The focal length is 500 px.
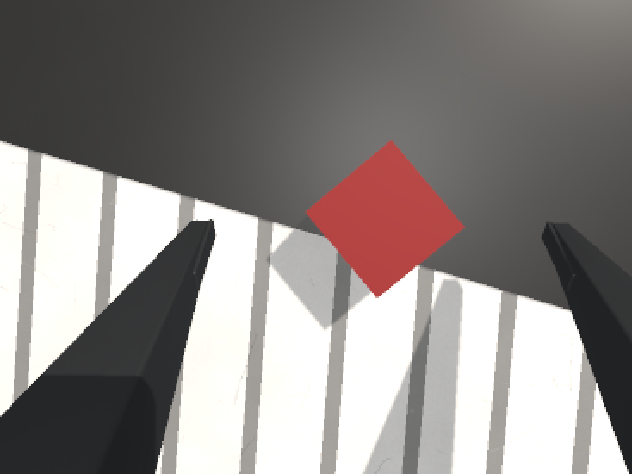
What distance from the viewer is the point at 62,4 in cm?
17.0

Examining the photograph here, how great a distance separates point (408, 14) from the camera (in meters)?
0.155

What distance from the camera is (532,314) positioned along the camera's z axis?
0.166m

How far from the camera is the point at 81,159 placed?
17.8cm

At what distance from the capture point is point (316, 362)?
17.9 centimetres

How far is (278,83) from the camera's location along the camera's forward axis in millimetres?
164

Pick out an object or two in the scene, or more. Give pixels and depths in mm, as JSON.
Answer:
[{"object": "cube", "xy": [384, 219], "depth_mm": 136}]

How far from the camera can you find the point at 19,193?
184 mm

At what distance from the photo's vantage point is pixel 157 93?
17.0 cm
